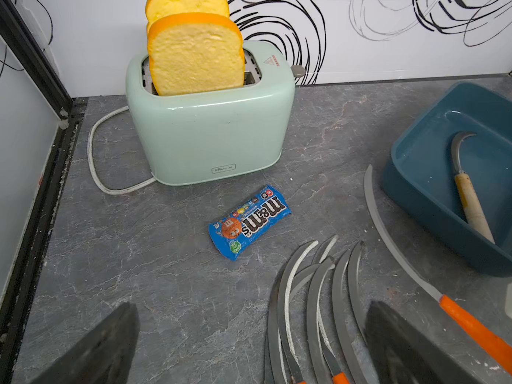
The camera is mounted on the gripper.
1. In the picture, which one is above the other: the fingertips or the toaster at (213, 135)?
the toaster at (213, 135)
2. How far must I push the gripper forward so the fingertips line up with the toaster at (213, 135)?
251 mm
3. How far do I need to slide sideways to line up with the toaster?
51 mm to the left
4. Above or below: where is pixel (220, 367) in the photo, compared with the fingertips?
below
